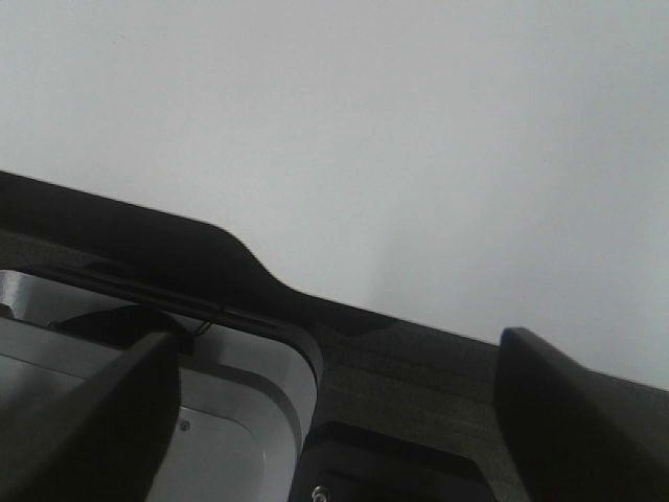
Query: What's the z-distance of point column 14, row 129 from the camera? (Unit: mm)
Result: Looks like 305 millimeters.
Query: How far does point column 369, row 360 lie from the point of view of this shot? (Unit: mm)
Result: Roughly 1158 millimeters.
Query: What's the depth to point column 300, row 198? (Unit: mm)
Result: Around 292 millimeters.
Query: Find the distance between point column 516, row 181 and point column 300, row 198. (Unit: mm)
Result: My estimate is 118 millimeters.
